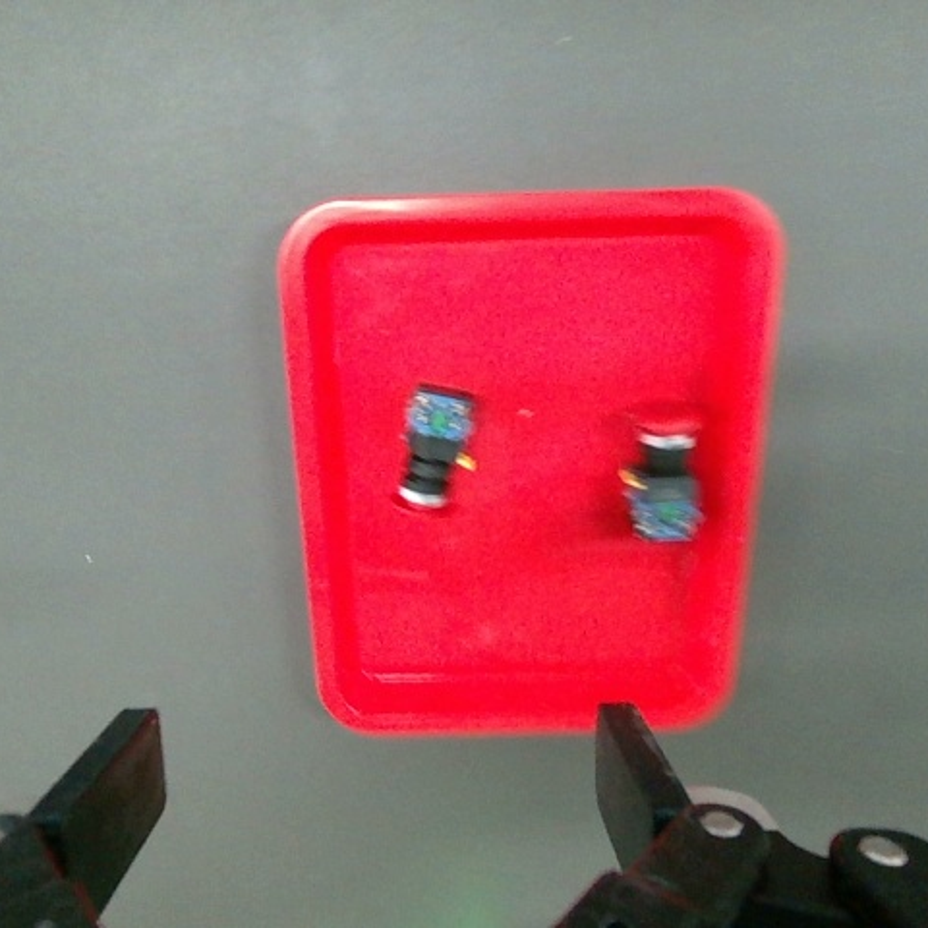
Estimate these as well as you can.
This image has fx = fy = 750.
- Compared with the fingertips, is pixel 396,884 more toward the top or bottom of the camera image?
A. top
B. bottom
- B.
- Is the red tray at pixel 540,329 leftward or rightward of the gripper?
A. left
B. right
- B.
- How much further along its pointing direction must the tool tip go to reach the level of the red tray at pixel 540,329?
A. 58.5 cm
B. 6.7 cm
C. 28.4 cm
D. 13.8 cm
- C.
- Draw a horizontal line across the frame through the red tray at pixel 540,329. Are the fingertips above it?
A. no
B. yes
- A.
